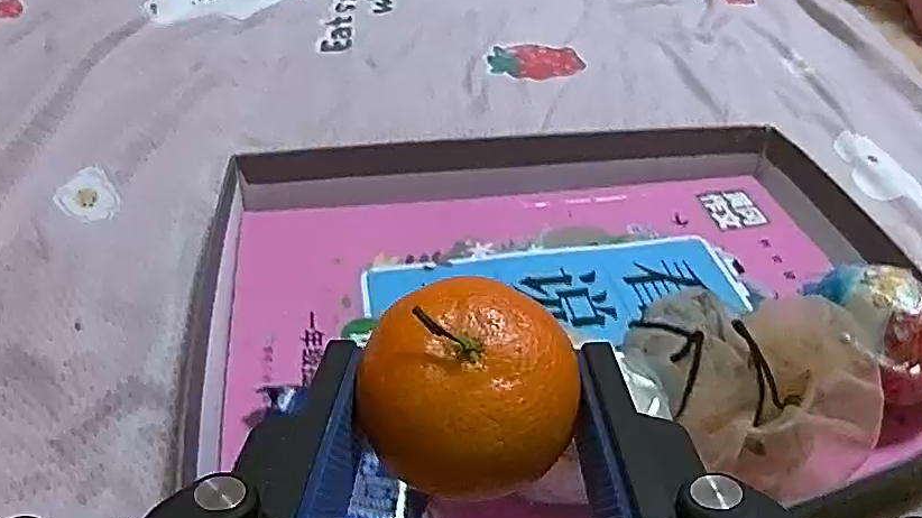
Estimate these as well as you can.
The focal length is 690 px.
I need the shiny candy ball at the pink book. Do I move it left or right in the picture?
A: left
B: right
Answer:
A
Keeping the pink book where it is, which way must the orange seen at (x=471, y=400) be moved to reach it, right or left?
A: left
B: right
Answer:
A
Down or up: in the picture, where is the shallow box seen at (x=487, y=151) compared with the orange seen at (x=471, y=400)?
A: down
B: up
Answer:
B
